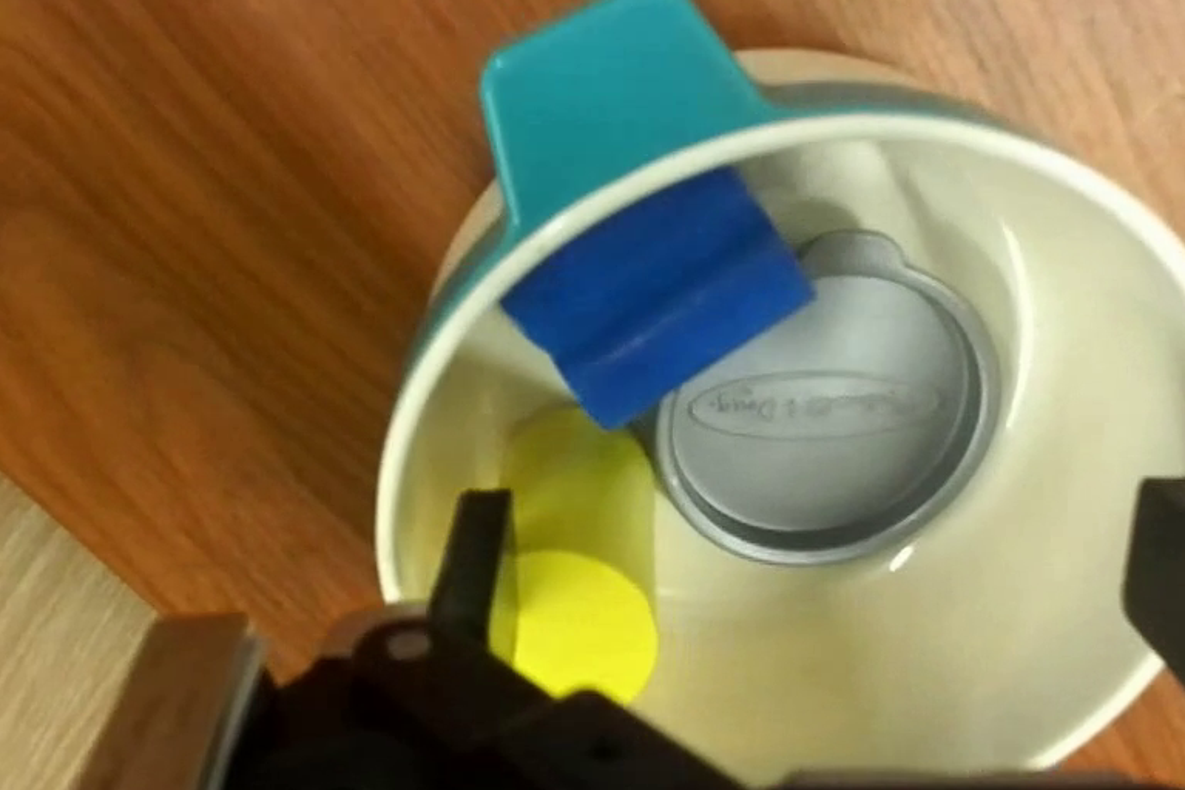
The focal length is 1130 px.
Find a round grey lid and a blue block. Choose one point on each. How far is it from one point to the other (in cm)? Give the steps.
Round grey lid: pixel (826, 434), depth ~ 20.4 cm
Blue block: pixel (675, 280), depth ~ 15.9 cm
Difference in the image plane ~ 3.7 cm
Depth difference = 20.4 - 15.9 = 4.5 cm
Total distance = sqrt(difference in the image plane**2 + depth difference**2) = sqrt(3.7**2 + 4.5**2) = 5.8 cm
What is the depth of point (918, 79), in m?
0.196
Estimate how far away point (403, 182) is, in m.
0.198
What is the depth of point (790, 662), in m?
0.213
